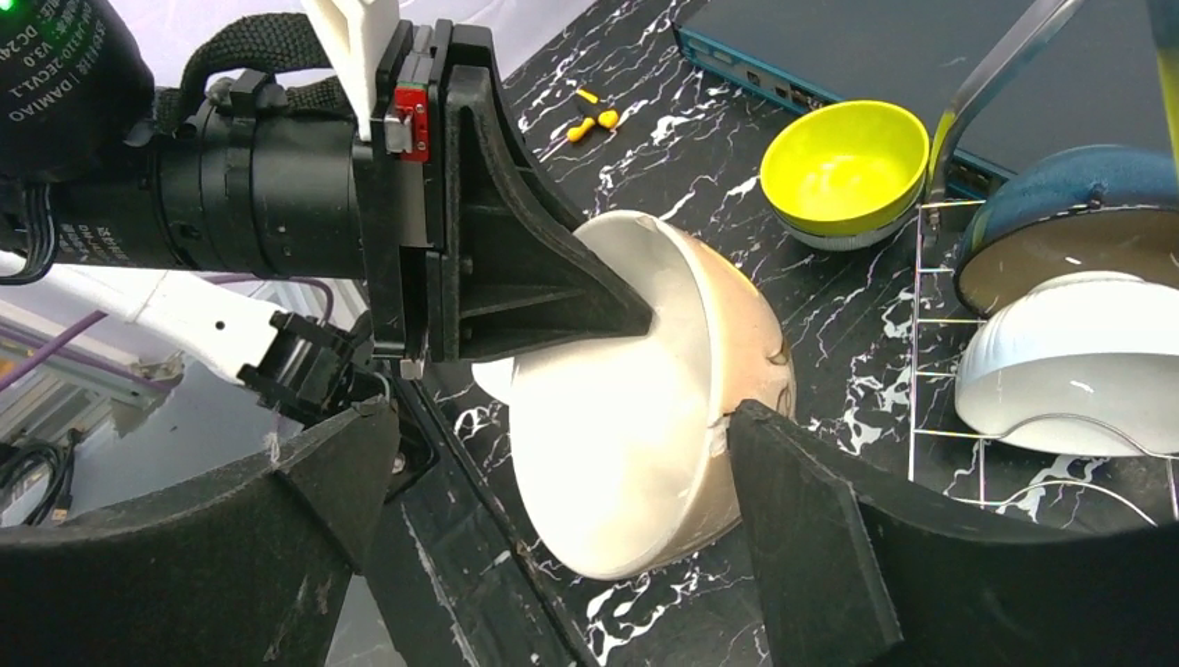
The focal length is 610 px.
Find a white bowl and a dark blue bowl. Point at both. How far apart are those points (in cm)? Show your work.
White bowl: pixel (624, 402), depth ≈ 23.9 cm
Dark blue bowl: pixel (1082, 216), depth ≈ 27.9 cm
Offset in the image plane ≈ 23.2 cm
Depth offset = 27.9 - 23.9 = 4.0 cm
Total distance = √(offset in the image plane² + depth offset²) = √(23.2² + 4.0²) = 23.5 cm
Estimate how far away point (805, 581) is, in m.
0.10
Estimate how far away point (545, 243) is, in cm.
19.8
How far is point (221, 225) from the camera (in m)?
0.17
